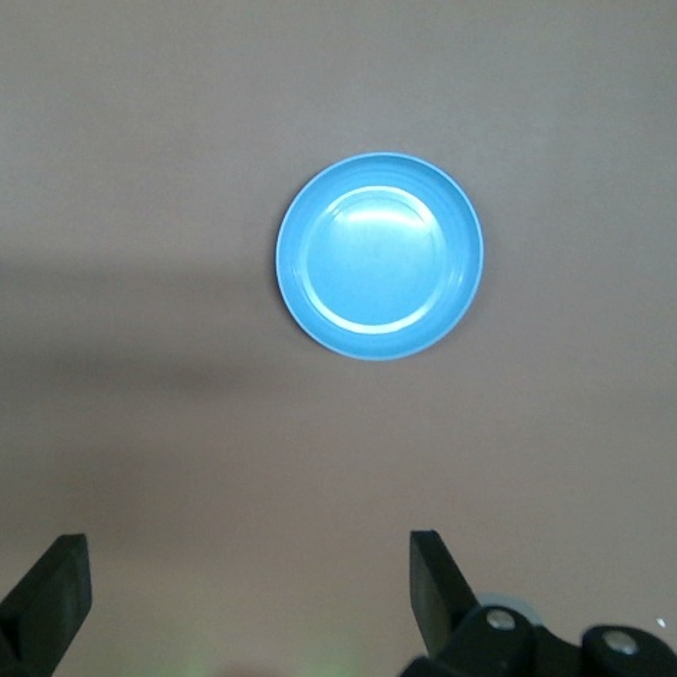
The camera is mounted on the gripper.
| the blue plate at (378, 240) width across | 19.7 cm. |
